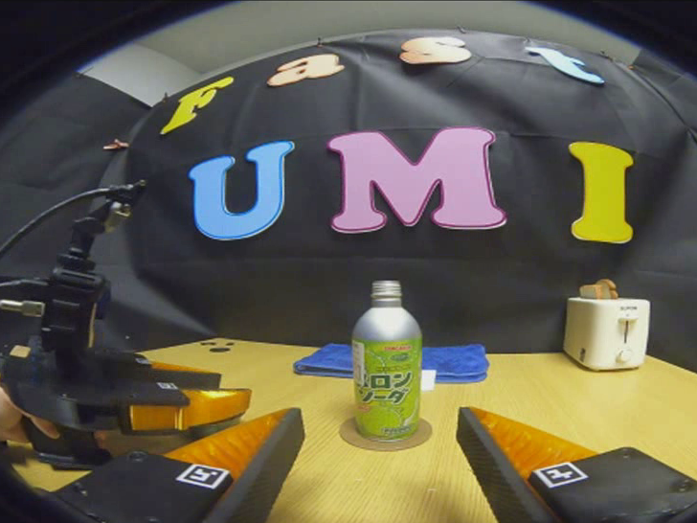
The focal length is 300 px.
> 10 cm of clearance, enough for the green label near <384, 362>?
Yes.
